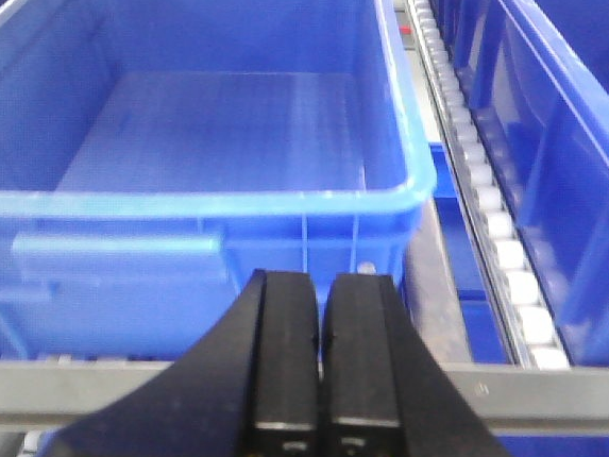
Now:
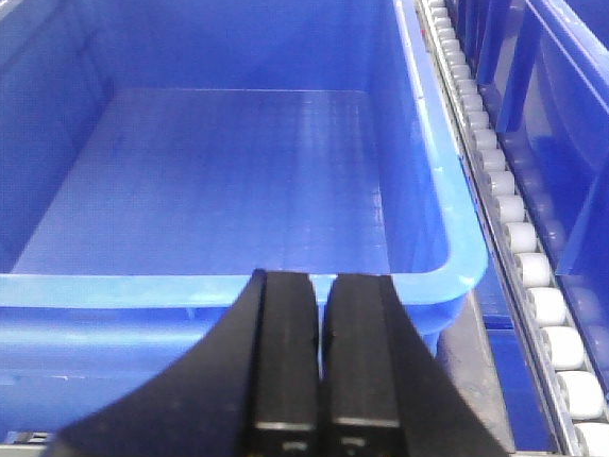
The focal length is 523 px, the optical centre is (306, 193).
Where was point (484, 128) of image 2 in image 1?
[459, 106]
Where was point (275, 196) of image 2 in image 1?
[269, 164]
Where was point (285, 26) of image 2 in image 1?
[277, 13]
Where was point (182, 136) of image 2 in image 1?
[183, 114]
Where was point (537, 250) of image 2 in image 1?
[502, 209]
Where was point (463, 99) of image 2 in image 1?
[442, 81]
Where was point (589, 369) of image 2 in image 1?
[543, 305]
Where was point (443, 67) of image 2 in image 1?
[424, 53]
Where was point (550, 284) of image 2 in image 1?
[512, 237]
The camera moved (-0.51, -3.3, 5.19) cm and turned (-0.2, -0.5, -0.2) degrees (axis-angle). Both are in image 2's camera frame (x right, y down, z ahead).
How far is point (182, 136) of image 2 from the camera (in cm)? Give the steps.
In image 1: (183, 114)
Lens distortion: small
Without the rotation = (183, 114) rotated by (0.2, 0.5, 0.2) degrees = (188, 112)
Shift in y = 112 - 136 = -24 px
Pixels from centre = 112 - 193 = -81 px
Depth = (focal length · move down - pixels from centre · move ahead) / shift = (523 · (-3.3) - (-81) · 5.19) / (-24) = (-1725.9 - (-420.39)) / (-24) = -1305.51 / (-24) = 54.4 cm
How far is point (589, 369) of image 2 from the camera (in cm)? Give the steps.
In image 1: (543, 305)
Lens distortion: small
Without the rotation = (543, 305) rotated by (0.2, 0.5, 0.2) degrees = (548, 304)
Shift in y = 304 - 369 = -65 px
Pixels from centre = 304 - 193 = 111 px
Depth = (focal length · move down - pixels from centre · move ahead) / shift = (523 · (-3.3) - 111 · 5.19) / (-65) = (-1725.9 - 576.09) / (-65) = -2301.99 / (-65) = 35.4 cm
